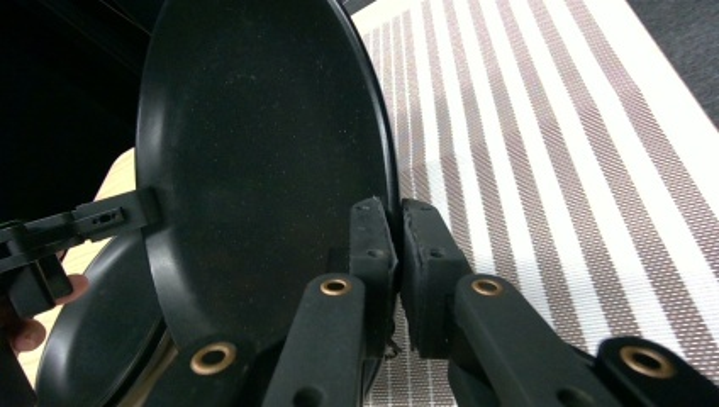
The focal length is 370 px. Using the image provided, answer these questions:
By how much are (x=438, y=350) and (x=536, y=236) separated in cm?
15.8

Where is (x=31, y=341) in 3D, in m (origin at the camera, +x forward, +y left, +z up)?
(0.233, 0.208, -0.088)

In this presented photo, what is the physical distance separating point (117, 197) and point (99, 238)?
0.092ft

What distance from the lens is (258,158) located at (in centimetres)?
19.4

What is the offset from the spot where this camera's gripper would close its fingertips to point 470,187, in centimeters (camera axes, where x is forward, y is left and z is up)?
(13.8, -6.7, 1.7)

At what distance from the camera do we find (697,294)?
161mm

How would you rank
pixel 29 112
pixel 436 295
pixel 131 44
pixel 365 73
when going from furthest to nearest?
pixel 131 44 > pixel 29 112 > pixel 365 73 > pixel 436 295

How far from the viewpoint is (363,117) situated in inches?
4.98

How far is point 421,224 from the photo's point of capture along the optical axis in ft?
0.295

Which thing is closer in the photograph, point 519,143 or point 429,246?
point 429,246

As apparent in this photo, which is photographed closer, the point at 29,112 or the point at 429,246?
the point at 429,246

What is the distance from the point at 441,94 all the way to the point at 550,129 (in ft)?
0.328

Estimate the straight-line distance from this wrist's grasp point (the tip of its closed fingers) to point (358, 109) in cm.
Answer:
4.4

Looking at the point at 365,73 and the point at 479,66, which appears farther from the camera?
the point at 479,66

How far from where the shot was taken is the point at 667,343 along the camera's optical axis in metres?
0.159

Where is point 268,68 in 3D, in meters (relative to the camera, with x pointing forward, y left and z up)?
(0.176, 0.043, 0.064)

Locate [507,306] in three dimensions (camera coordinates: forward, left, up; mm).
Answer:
(64, -26, -18)

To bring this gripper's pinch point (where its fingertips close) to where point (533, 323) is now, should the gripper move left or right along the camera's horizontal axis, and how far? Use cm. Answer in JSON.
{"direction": "right", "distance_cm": 1.9}

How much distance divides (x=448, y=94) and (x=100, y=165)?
1.636 metres

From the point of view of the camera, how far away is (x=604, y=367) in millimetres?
53

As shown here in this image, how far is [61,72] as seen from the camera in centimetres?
138.6

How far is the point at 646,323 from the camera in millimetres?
165

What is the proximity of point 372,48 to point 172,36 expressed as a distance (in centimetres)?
24.7

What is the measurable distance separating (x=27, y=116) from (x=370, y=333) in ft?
5.641

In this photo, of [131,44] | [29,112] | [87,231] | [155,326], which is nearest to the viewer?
[87,231]

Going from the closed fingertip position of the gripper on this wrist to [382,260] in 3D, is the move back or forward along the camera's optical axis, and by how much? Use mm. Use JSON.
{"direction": "back", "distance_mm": 36}

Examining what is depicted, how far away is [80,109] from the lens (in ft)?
4.705
